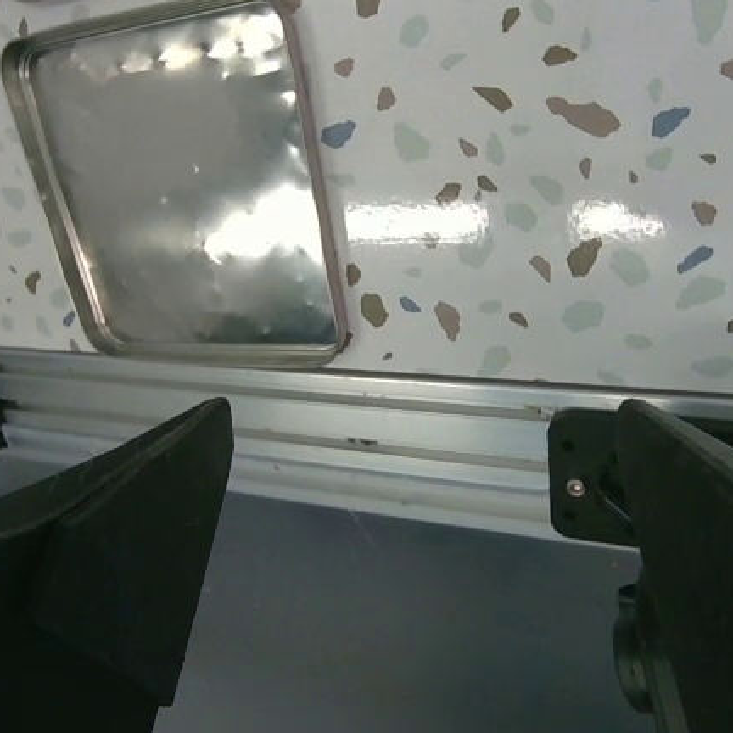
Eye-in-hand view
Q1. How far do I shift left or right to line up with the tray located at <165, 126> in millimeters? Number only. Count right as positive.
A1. -138

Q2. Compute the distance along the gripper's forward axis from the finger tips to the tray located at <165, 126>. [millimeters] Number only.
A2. 226

